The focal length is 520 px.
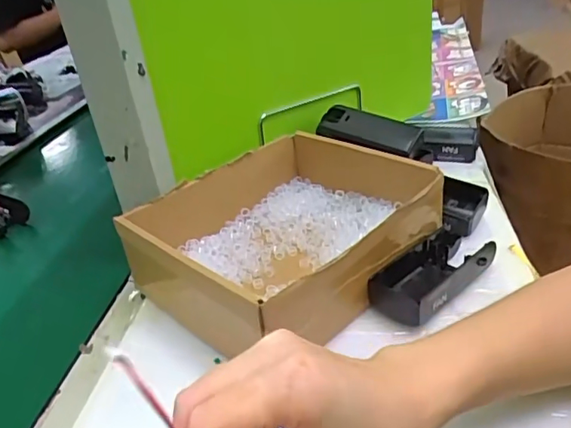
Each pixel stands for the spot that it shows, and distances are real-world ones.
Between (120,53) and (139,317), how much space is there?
0.666 ft

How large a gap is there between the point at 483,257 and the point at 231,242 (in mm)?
210

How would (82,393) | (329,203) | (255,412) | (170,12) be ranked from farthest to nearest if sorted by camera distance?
(329,203) → (170,12) → (82,393) → (255,412)

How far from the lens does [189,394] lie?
0.668 feet

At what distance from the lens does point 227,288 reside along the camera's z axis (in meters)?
0.319

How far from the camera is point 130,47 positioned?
0.413 meters

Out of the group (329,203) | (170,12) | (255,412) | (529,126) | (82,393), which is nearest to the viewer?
(255,412)

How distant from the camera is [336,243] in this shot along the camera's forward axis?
44.9 centimetres

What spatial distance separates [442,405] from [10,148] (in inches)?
28.62

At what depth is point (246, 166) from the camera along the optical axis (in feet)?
1.611

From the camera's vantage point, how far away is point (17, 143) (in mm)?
778

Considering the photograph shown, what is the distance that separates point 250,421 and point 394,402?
65 mm

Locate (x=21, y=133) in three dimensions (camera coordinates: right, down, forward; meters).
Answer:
(-0.414, -0.126, 0.824)

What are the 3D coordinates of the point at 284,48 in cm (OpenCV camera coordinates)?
(-0.1, -14.8, 46.9)

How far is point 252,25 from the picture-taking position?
16.34 inches

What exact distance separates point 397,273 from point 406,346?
145 mm

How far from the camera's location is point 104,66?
408 millimetres

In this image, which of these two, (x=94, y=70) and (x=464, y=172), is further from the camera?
(x=464, y=172)

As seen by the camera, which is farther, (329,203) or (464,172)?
(464,172)

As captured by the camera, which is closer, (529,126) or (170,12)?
(170,12)

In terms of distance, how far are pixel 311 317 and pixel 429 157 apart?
277mm

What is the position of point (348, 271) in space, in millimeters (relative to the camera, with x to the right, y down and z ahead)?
(42, 39, 352)

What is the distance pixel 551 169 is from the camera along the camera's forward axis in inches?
41.27
